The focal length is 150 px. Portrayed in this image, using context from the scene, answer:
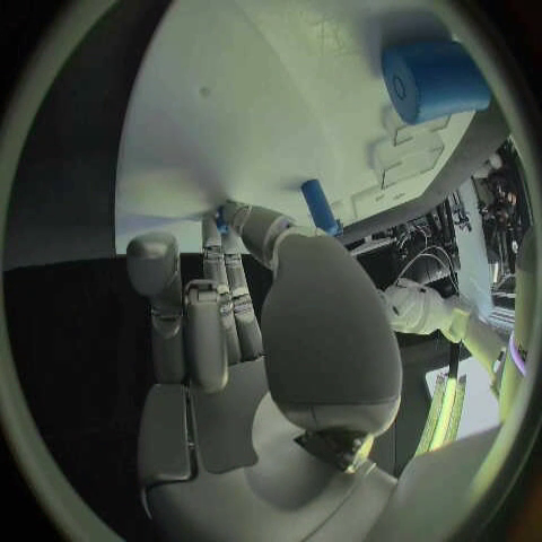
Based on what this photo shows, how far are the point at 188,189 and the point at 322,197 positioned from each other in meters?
0.103

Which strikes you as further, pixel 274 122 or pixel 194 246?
pixel 194 246

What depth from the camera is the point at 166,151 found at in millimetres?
62

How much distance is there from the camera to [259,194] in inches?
5.19

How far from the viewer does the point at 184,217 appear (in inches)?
4.92

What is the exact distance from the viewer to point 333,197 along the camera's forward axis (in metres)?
0.170

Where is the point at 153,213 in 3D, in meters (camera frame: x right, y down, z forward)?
(-0.095, -0.038, 0.101)

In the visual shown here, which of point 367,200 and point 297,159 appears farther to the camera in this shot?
point 367,200

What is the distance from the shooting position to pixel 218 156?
0.080 metres

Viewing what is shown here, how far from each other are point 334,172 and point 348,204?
9.5 centimetres

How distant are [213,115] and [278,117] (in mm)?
34

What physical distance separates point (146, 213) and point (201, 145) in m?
0.071

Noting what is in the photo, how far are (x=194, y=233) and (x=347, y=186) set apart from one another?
0.182 metres

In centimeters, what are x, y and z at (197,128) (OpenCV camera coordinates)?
(-3.5, -5.7, 5.8)

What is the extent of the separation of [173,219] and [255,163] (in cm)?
8.6

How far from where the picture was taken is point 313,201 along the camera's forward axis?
110 mm

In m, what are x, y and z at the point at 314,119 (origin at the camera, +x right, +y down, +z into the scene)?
(0.028, -0.071, 0.069)

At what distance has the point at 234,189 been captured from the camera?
11.4 centimetres

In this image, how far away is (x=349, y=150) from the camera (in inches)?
3.81

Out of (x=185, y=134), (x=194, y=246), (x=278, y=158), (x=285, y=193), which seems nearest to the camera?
(x=185, y=134)

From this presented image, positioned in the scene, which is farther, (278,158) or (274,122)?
(278,158)

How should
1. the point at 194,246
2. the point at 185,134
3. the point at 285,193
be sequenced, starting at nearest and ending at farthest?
1. the point at 185,134
2. the point at 285,193
3. the point at 194,246

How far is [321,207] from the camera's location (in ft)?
0.354
